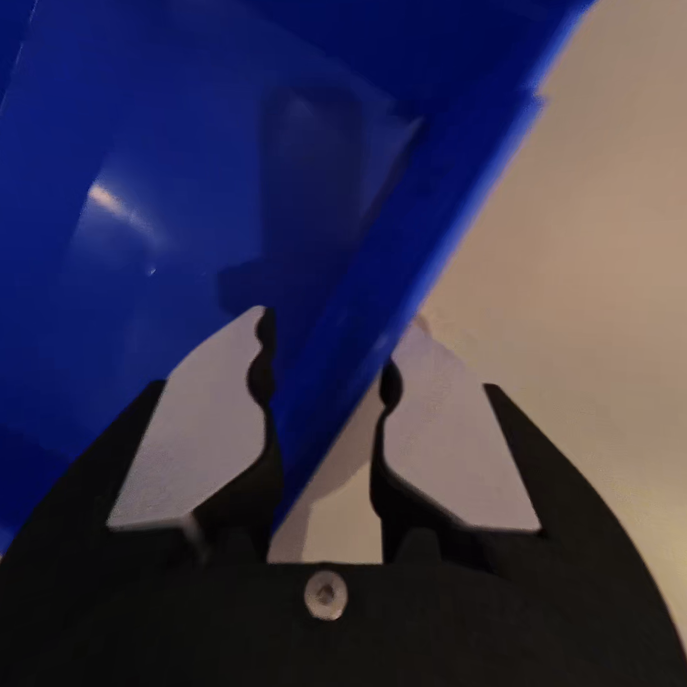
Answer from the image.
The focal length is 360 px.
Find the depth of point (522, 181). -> 7.2 inches
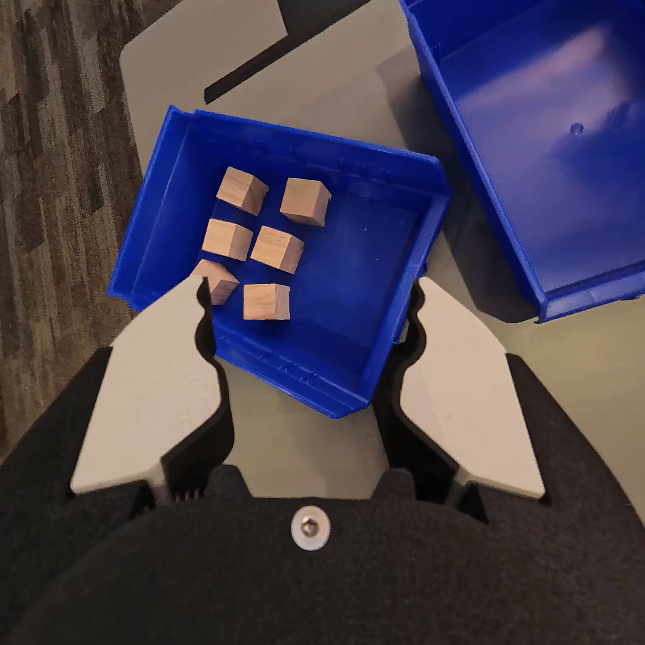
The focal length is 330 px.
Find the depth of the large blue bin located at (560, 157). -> 11.7 inches
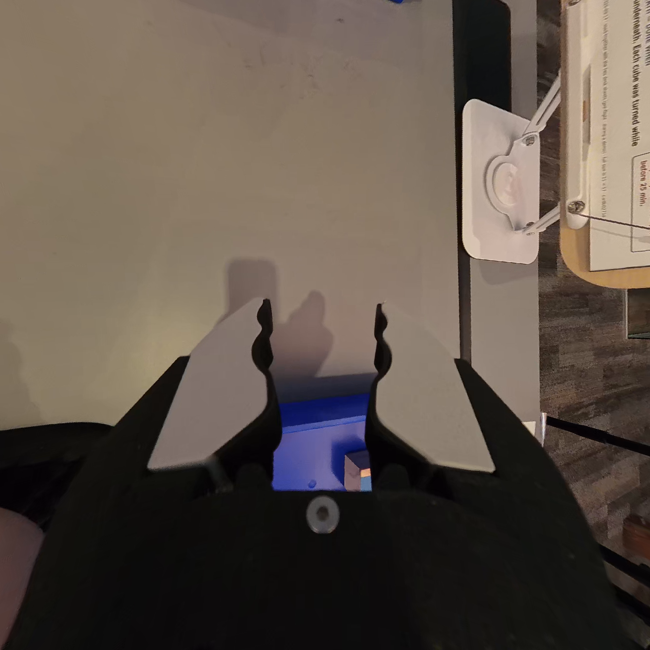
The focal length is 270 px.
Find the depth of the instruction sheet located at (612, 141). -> 9.7 inches
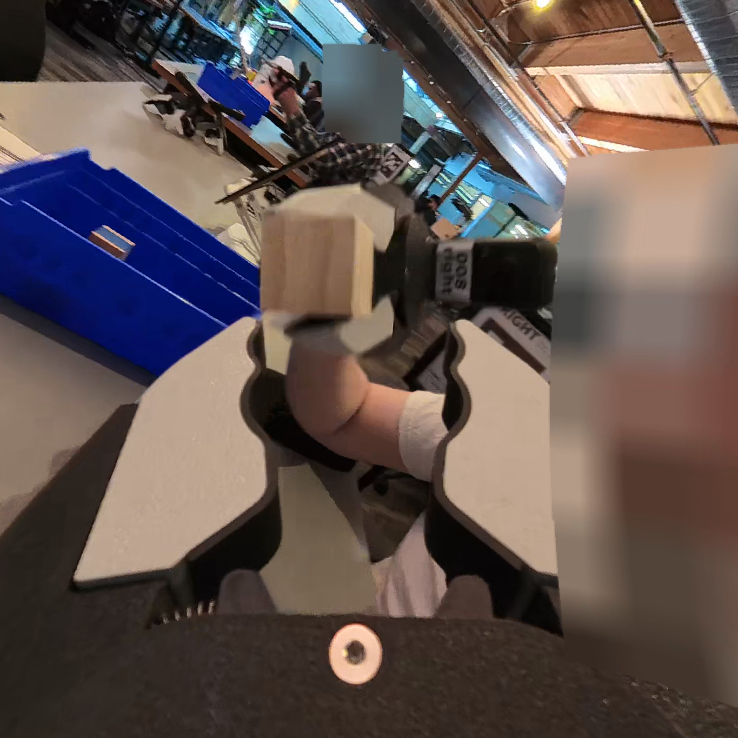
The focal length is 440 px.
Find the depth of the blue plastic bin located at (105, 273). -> 15.6 inches
